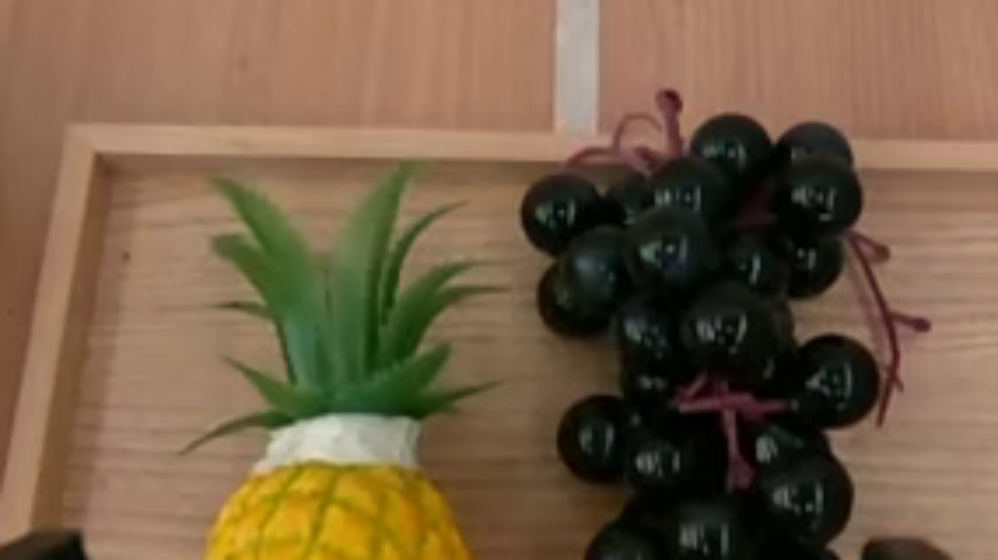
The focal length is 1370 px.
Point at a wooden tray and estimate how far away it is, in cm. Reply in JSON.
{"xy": [992, 456], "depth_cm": 33.5}
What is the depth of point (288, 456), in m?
0.29
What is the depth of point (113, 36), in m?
0.39
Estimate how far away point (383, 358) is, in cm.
29.7
